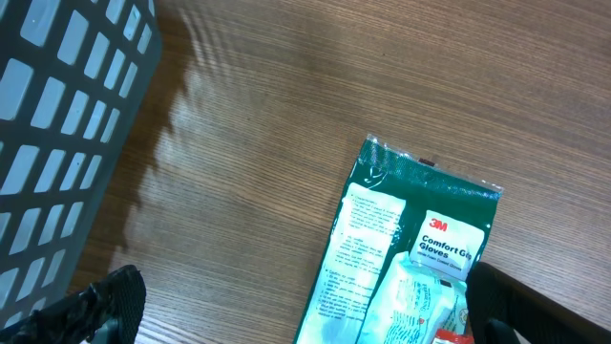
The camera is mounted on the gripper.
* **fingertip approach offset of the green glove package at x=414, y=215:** 158 millimetres
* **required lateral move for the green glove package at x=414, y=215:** right
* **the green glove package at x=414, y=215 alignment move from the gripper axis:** right 95 millimetres / down 81 millimetres
